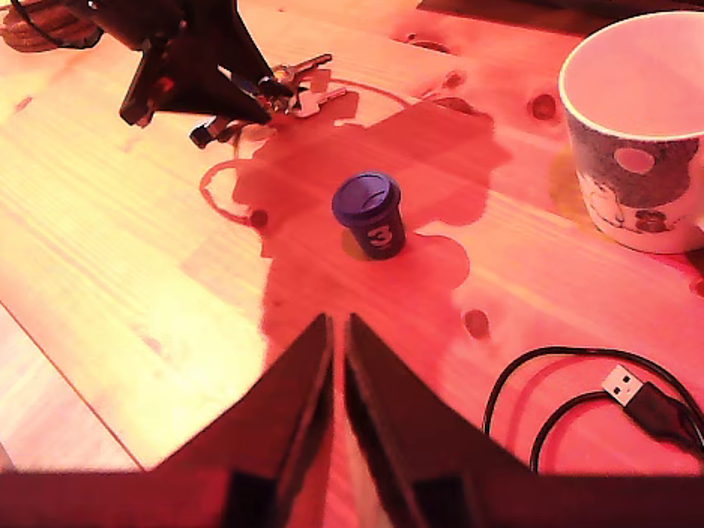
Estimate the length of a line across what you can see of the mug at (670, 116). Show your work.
True size ~ 11.1 cm
Edges: (667, 13), (674, 252)
Size in the image = sqrt((674 - 667)**2 + (252 - 13)**2) = 239 px
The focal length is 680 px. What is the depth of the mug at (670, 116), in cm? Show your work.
Distance from the camera = focal length * true size / size in the image = 680 * 11.1 / 239 = 31.6 cm
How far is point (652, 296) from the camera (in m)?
0.313
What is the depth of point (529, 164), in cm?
39.3
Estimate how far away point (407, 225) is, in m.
0.390
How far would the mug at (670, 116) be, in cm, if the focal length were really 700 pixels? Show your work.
Distance from the camera = focal length * true size / size in the image = 700 * 11.1 / 239 = 32.5 cm
